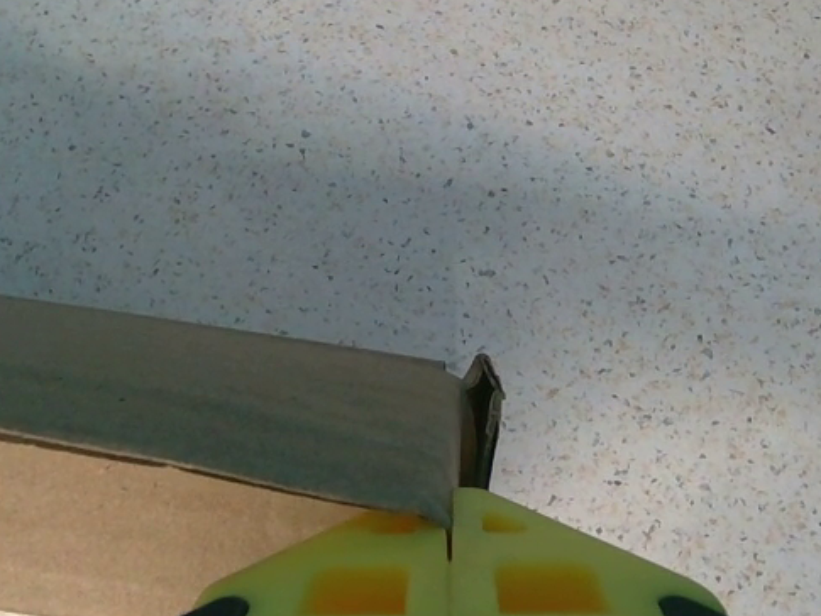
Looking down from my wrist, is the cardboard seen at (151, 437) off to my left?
Yes.
